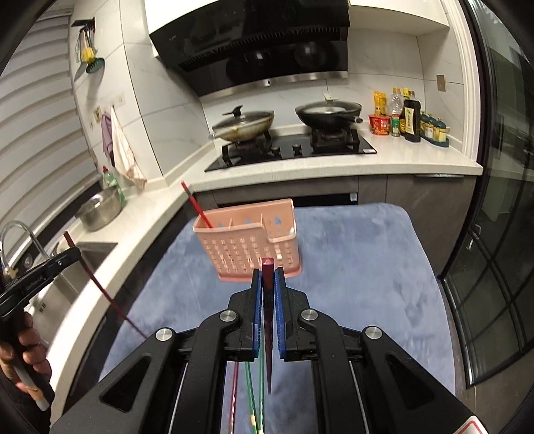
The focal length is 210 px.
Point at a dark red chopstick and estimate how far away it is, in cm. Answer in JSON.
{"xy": [193, 201], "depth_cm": 39.9}
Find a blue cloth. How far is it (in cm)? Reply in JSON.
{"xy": [366, 273], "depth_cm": 38.2}
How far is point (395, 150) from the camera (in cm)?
73.4
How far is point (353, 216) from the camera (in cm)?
53.1
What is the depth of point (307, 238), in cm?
50.2
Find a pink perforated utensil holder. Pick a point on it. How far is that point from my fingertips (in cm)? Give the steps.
Where the fingertips would meet: at (270, 281), depth ≈ 12.9 cm
Pink perforated utensil holder: at (245, 234), depth ≈ 35.7 cm
Ahead = object depth - fingertip depth = 35.7 - 12.9 = 22.8 cm
Right of the fingertips ≈ -4.0 cm
Down from the fingertips ≈ -2.0 cm
Distance = √(ahead² + right² + down²) = √(22.8² + (-4.0)² + (-2.0)²) = 23.2 cm
